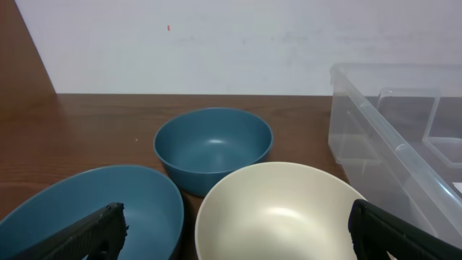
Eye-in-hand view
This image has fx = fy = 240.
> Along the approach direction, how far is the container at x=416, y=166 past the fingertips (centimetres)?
6.8 centimetres or so.
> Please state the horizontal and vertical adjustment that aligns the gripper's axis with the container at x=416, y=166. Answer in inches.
The gripper should go 5.2 inches right and 1.0 inches down.
